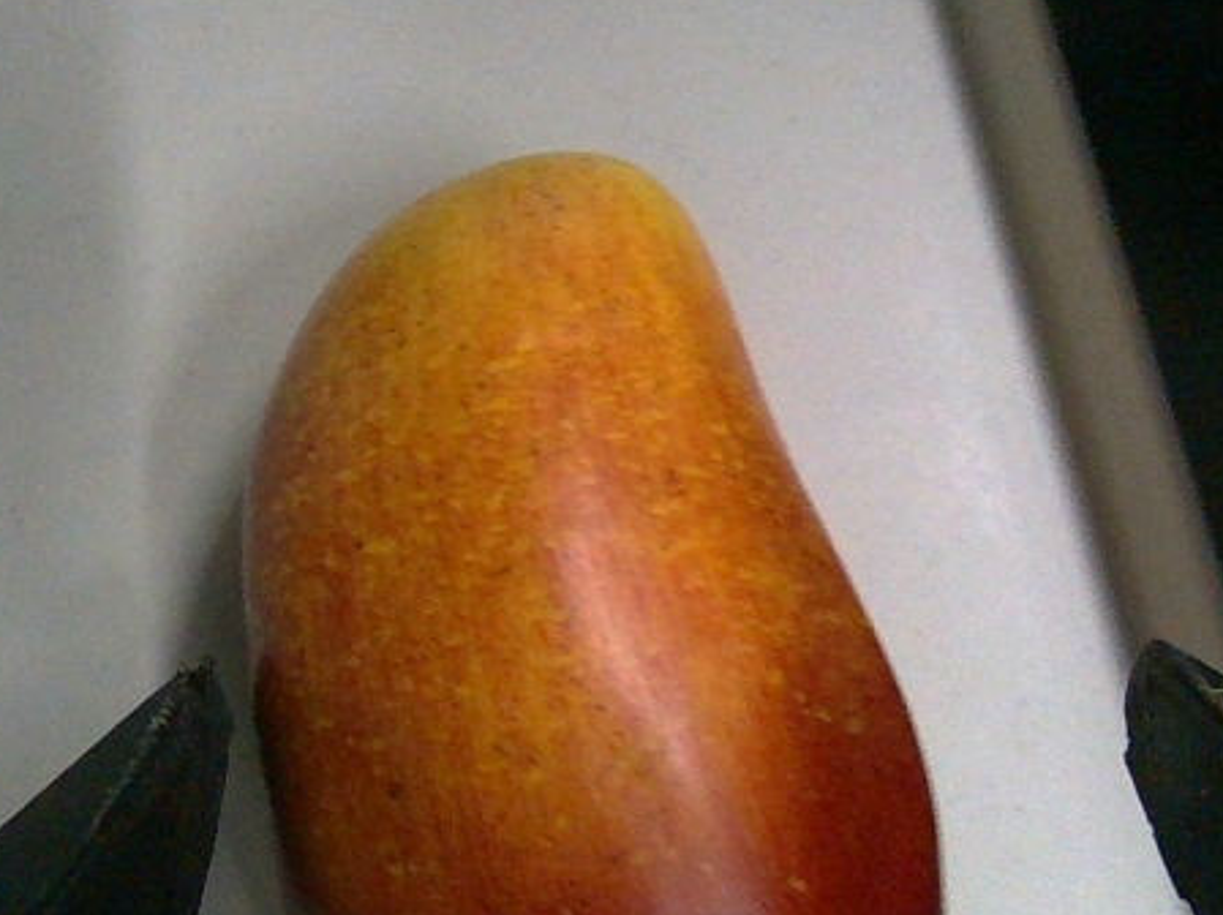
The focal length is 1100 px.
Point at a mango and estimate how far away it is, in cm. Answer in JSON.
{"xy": [576, 687], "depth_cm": 8.5}
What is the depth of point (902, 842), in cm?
9.3
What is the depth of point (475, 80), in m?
0.158
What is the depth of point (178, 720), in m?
0.089
